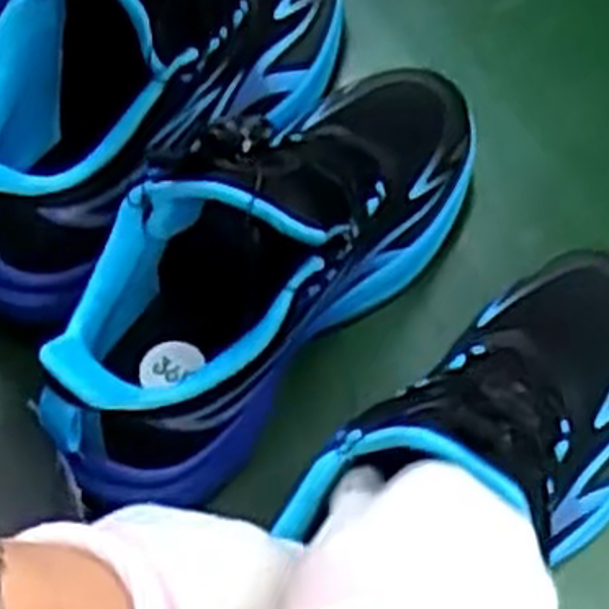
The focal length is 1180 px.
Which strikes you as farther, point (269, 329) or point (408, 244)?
point (408, 244)

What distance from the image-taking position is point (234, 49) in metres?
0.506

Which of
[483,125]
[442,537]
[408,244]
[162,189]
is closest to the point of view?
[442,537]

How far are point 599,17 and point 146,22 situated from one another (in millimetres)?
255

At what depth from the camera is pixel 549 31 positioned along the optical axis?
591 mm

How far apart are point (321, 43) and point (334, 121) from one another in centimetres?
6.1

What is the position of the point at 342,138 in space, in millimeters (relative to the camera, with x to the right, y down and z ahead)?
(17, -71, 500)

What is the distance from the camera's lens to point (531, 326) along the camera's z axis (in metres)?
0.448

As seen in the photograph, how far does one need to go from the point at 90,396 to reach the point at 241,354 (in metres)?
0.057

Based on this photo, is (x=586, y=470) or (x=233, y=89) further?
(x=233, y=89)

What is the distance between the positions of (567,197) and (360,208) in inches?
4.58

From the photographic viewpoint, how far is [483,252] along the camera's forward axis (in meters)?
0.531

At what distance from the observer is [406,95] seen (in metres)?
0.509

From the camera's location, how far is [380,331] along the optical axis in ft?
1.717

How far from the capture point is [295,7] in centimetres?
53.5

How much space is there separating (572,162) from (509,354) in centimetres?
14.7

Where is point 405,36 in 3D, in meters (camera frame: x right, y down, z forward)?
(0.052, -0.139, 0.604)

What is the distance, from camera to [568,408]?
44.2 centimetres

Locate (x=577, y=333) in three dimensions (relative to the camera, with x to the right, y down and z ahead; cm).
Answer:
(10.5, 1.1, 44.9)

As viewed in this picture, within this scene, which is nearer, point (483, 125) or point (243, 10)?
point (243, 10)

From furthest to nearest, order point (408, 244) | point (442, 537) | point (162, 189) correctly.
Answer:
point (408, 244) → point (162, 189) → point (442, 537)

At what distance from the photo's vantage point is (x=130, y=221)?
44.9cm

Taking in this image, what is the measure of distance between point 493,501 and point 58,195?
0.712ft
